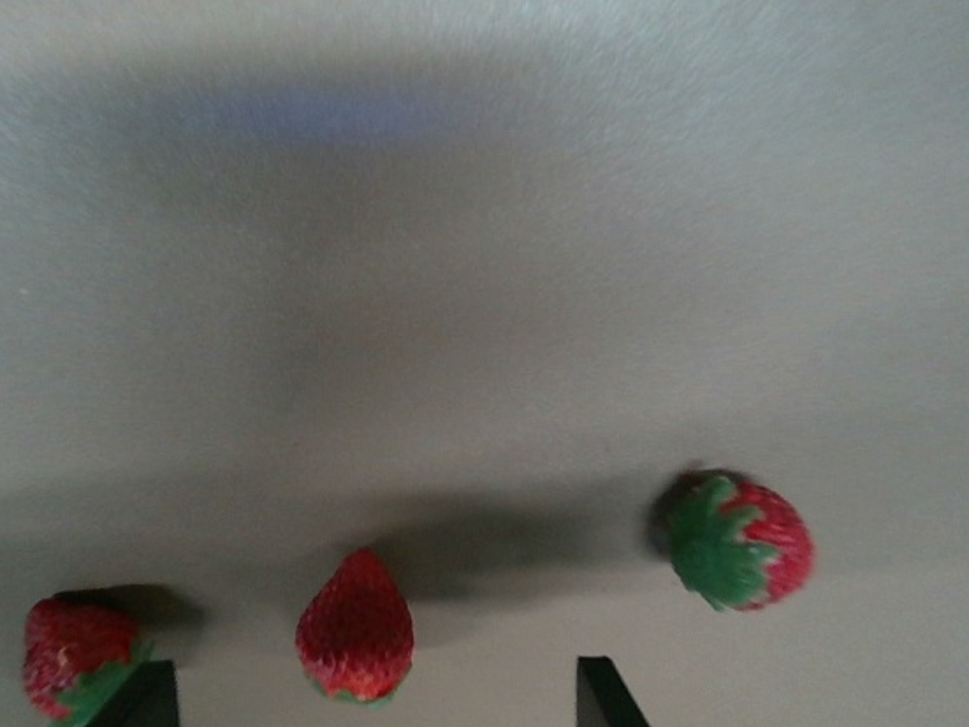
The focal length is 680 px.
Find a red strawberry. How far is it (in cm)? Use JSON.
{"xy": [354, 631], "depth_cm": 17.4}
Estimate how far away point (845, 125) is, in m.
0.136
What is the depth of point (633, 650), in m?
0.201
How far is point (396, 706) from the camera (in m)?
0.218
